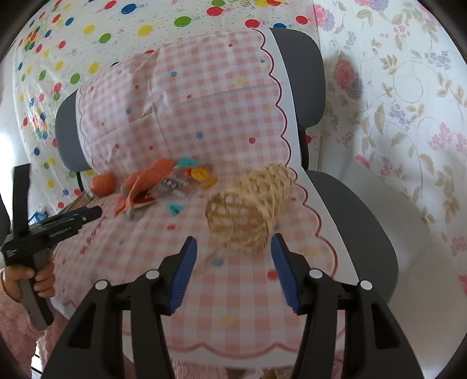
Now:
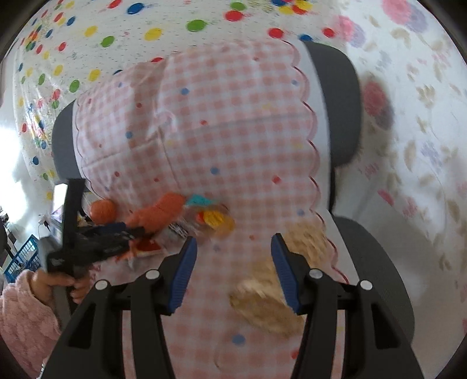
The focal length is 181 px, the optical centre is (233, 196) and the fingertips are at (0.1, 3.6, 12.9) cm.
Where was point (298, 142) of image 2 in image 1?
[268, 107]
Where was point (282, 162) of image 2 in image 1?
[255, 125]
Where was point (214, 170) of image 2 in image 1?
[199, 135]
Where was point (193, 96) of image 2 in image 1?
[180, 77]
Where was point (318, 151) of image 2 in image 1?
[286, 114]
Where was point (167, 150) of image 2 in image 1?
[160, 121]
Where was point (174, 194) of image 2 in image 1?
[166, 159]
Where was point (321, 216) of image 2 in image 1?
[295, 170]
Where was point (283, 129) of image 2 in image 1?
[254, 98]
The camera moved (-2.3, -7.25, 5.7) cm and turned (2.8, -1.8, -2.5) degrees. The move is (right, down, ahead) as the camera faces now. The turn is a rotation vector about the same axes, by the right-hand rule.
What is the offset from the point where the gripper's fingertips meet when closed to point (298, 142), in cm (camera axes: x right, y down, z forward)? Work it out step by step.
In image 1: (268, 107)
Lens distortion: too large to triangulate
Depth ≈ 29.3 cm
Right of the camera ≈ 11.6 cm
Down from the camera ≈ -9.6 cm
Offset = (right, down, depth) - fingertips = (11.6, -9.6, 29.3) - (0.1, 3.6, 12.9) = (11.5, -13.2, 16.4) cm
Is that point where the fingertips would close? no
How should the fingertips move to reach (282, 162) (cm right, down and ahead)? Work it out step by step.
In image 1: (255, 125)
Lens distortion: too large to triangulate
Depth ≈ 31.6 cm
Right of the camera ≈ 8.9 cm
Down from the camera ≈ -6.2 cm
Offset = (right, down, depth) - fingertips = (8.9, -6.2, 31.6) - (0.1, 3.6, 12.9) = (8.8, -9.8, 18.7) cm
Is that point where the fingertips would close? no
